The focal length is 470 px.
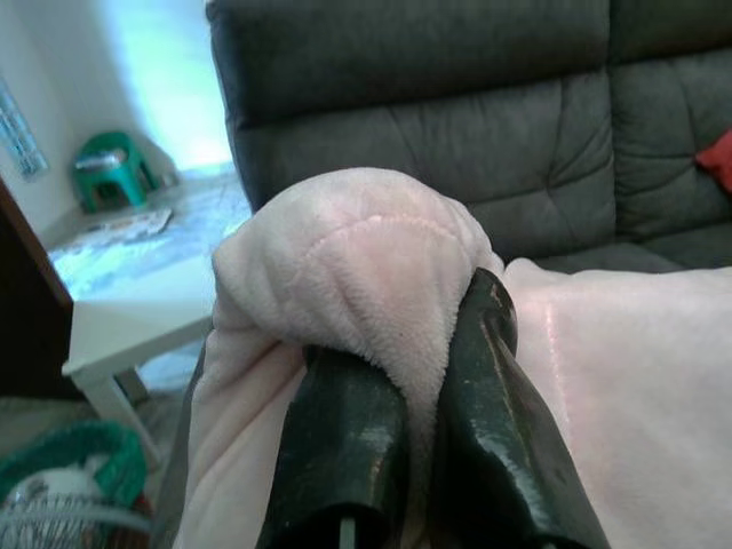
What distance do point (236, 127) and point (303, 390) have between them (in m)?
0.843

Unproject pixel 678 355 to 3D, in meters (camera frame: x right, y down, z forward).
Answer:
(0.069, 0.020, 0.102)

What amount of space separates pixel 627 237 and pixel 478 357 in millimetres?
970

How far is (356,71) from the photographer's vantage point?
0.781 metres

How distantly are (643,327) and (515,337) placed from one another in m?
0.049

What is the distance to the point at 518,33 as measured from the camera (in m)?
0.787

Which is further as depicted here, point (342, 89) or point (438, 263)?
point (342, 89)

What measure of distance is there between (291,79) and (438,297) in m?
0.800

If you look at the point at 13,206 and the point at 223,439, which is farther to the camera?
the point at 13,206

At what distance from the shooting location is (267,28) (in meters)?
0.768

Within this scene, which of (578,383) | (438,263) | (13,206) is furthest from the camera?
(13,206)

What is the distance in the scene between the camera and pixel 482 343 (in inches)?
2.45

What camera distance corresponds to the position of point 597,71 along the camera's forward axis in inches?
33.60

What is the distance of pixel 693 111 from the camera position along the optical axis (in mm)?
853

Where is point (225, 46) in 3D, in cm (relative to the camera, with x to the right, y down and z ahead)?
(-24.6, -37.8, 78.4)

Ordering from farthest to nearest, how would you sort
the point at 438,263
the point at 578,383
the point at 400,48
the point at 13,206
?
the point at 13,206, the point at 400,48, the point at 578,383, the point at 438,263

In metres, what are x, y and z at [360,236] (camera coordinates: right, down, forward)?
(-0.001, -0.004, 0.064)

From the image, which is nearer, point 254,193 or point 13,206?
point 254,193

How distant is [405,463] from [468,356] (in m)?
0.016

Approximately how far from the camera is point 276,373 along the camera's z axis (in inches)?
4.28

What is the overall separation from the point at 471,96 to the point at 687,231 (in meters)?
0.492

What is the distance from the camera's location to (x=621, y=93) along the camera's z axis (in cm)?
85.7

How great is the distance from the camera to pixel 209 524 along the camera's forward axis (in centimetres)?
10.3
